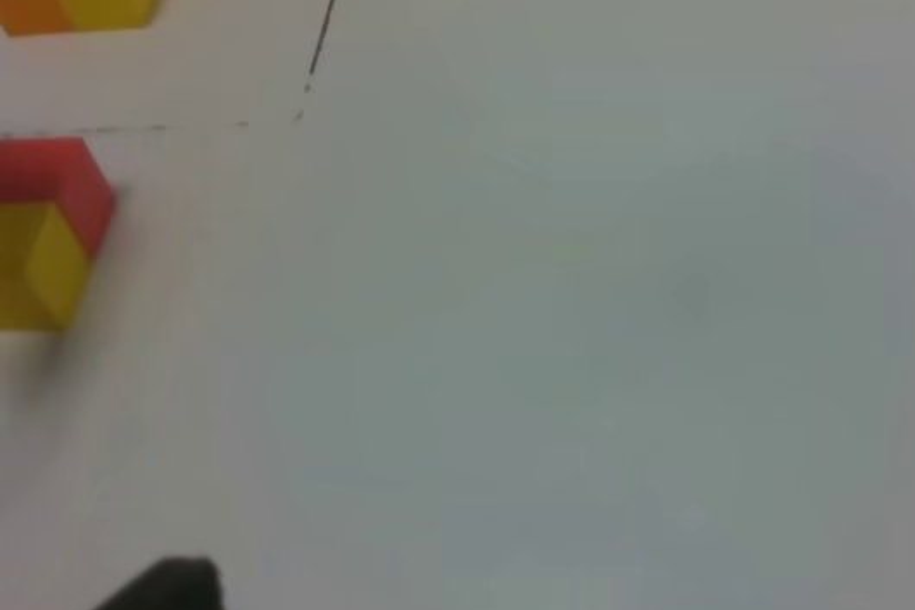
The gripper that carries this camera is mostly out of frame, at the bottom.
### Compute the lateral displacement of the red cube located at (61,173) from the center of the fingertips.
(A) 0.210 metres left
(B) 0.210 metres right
(A)

